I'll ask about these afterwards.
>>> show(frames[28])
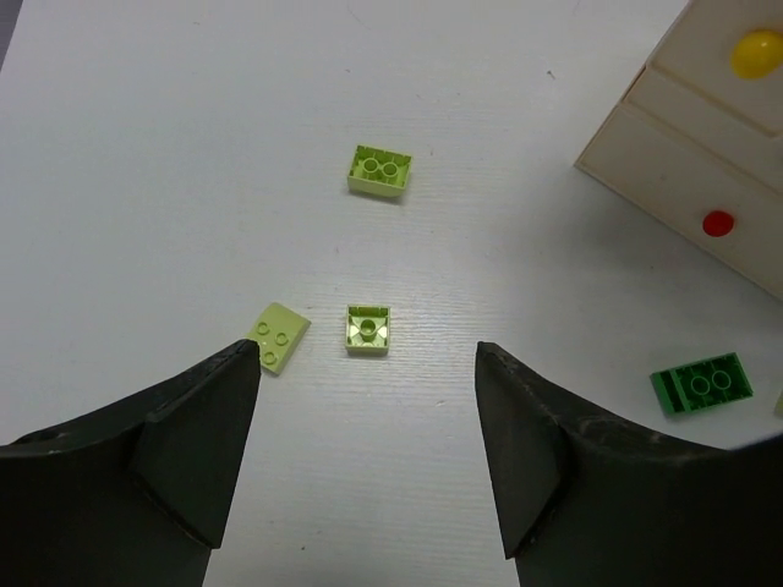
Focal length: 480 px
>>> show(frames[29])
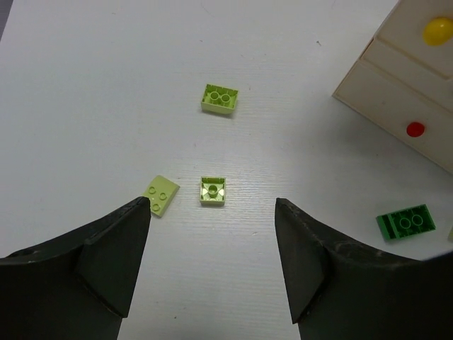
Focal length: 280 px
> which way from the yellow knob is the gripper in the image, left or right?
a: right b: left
b
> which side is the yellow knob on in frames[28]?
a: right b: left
a
